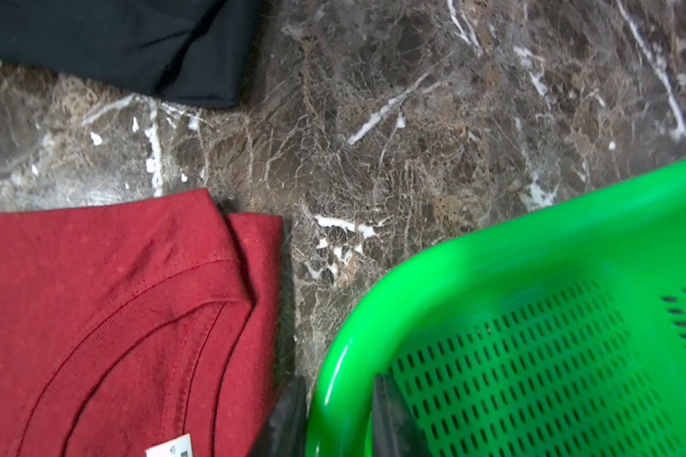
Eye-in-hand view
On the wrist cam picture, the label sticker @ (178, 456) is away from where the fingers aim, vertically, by 7.5 cm down.
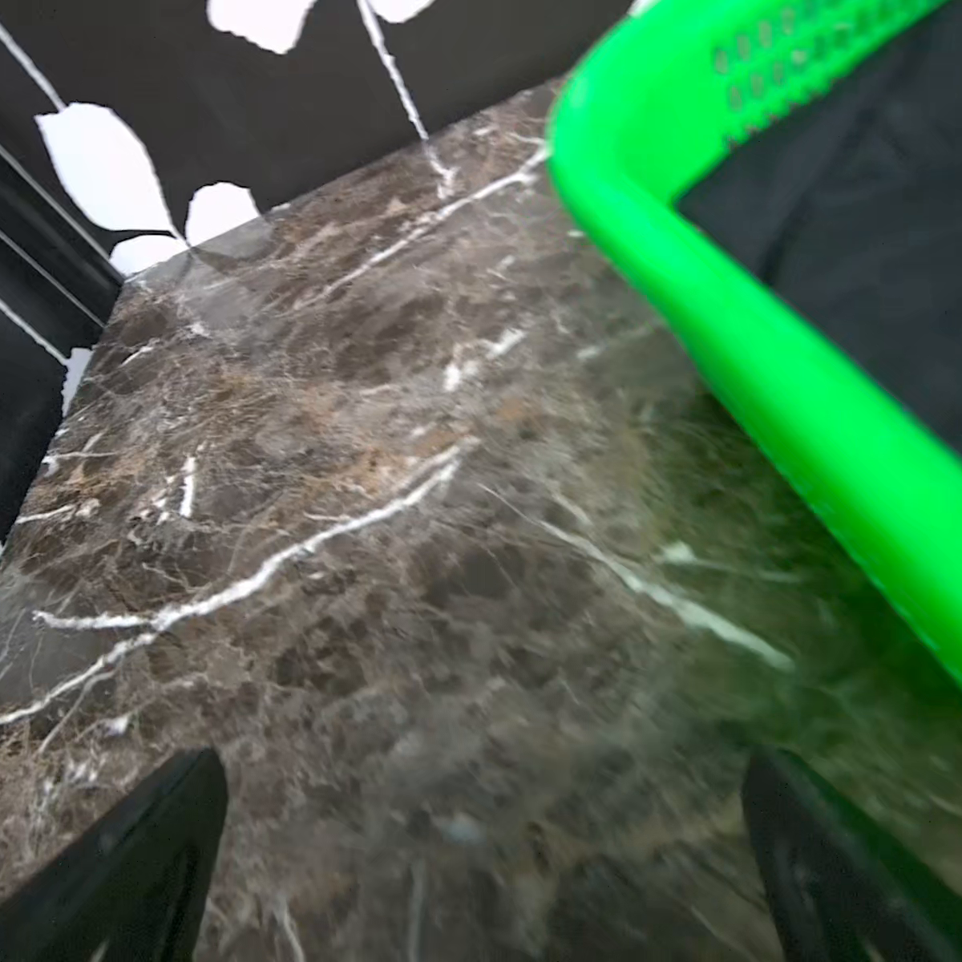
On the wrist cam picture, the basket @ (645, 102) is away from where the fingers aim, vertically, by 10.6 cm up.
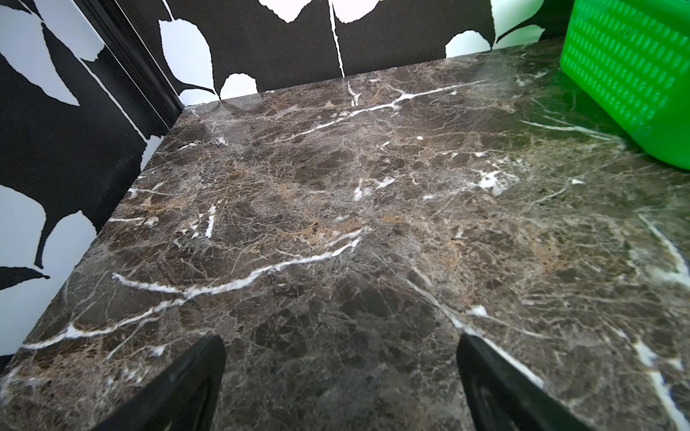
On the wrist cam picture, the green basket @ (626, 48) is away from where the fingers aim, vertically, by 10.9 cm up.
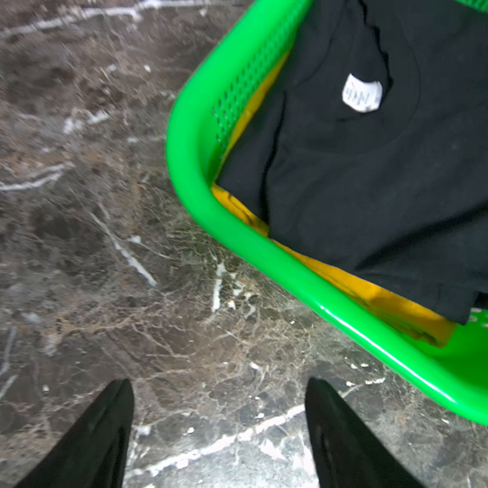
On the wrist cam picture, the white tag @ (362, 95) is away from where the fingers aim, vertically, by 8.4 cm up.
